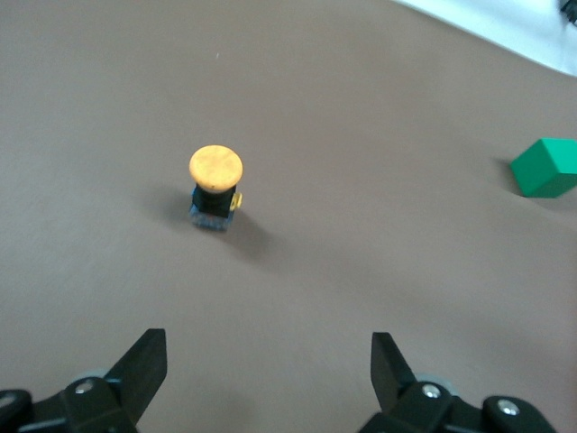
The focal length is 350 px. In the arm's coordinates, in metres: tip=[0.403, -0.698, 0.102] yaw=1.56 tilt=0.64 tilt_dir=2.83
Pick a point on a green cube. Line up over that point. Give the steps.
Green cube: at (545, 169)
Spot straight below the gripper: (247, 377)
Gap right in the image ≈ 0.314 m
Gap up in the image ≈ 0.203 m
Image right, in the arm's axes = (cos(yaw), sin(yaw)) = (cos(1.56), sin(1.56)) = (0.011, 1.000)
Image up, in the arm's axes = (-sin(yaw), cos(yaw)) = (-1.000, 0.011)
Move = gap right · image right + gap up · image up = 0.314 · (0.011, 1.000) + 0.203 · (-1.000, 0.011) = (-0.200, 0.316) m
Goal = tip + move = (0.403, -0.698) + (-0.200, 0.316) = (0.203, -0.382) m
Distance to move = √((-0.200)² + 0.316²) = 0.374 m
Already lined up (within 0.02 m)? 0.374 ≥ 0.02, so no
